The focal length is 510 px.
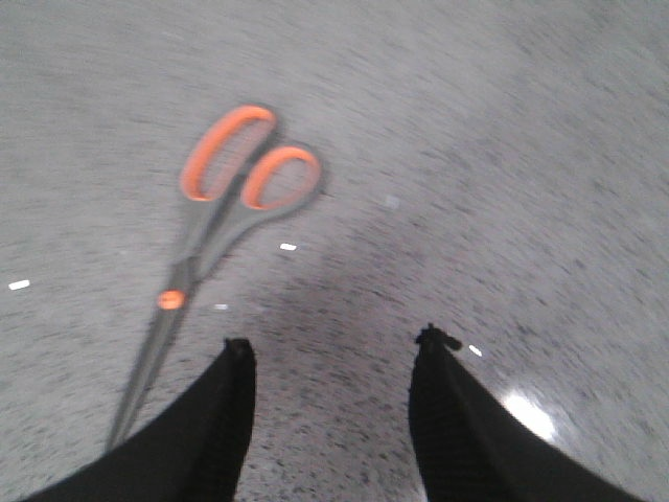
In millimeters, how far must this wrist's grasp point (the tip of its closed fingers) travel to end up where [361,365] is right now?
145

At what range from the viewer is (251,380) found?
0.107 meters

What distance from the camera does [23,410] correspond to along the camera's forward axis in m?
0.269

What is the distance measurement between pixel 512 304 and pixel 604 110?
123 millimetres

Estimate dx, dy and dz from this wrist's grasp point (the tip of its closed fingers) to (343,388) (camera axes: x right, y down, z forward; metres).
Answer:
(0.004, 0.045, 0.138)

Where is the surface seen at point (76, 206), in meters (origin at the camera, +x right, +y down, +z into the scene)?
(-0.152, -0.014, 0.305)

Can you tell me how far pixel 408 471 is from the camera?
0.239 meters

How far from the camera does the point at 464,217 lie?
275 mm

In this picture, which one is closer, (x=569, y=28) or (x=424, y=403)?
(x=424, y=403)

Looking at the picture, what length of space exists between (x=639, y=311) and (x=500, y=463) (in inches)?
8.57

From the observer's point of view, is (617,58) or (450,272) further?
(617,58)

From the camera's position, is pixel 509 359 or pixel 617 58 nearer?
pixel 509 359

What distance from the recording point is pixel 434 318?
26.0 centimetres

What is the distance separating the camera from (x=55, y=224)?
30.3 centimetres

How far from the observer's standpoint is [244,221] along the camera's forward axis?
28.9 centimetres

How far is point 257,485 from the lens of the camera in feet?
0.801

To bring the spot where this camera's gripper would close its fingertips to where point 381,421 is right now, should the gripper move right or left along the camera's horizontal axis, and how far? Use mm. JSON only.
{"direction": "right", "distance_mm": 22}

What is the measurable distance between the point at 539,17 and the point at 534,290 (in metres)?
0.169

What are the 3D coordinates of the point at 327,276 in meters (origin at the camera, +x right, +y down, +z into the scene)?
(-0.004, 0.025, 0.273)

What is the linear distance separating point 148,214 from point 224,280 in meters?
0.062

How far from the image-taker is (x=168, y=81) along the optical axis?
0.328 m

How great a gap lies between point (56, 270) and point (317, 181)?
15.5 cm

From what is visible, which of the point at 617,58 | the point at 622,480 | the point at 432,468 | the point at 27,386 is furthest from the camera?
the point at 617,58

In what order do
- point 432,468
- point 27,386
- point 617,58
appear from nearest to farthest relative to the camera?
point 432,468
point 27,386
point 617,58

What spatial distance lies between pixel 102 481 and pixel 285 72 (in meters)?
0.287

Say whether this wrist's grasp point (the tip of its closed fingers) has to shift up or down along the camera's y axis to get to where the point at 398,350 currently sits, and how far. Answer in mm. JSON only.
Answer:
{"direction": "down", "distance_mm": 27}

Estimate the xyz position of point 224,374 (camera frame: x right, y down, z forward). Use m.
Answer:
(-0.020, 0.026, 0.094)
